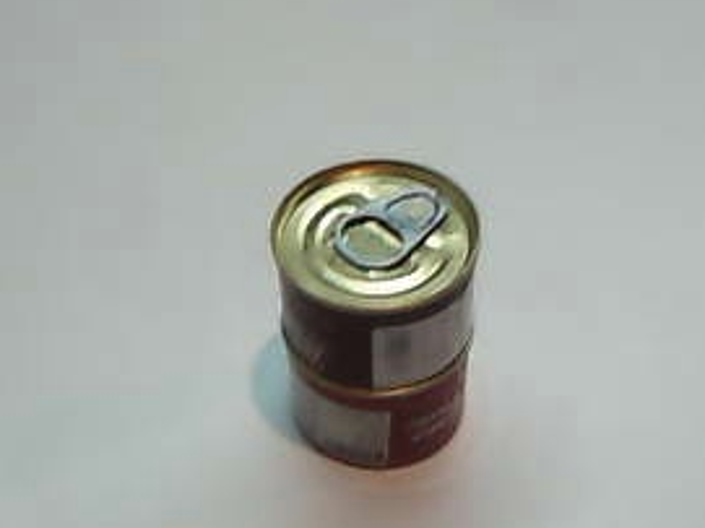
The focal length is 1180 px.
[INFO] the point at <537, 394> range from camera: 36cm
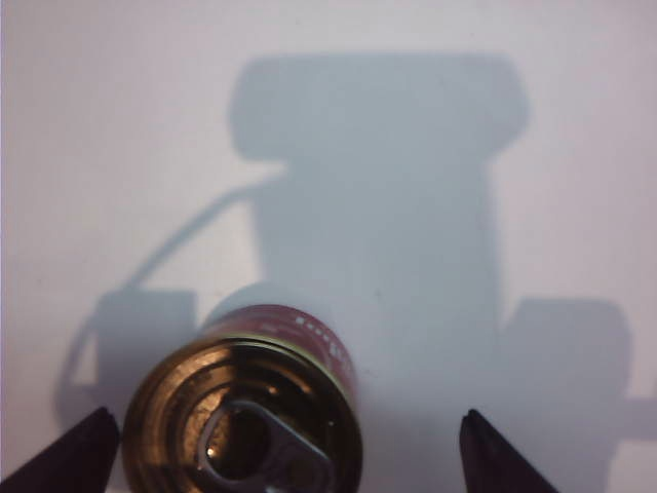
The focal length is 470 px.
[INFO] the point at <30, 41> range from camera: 14cm
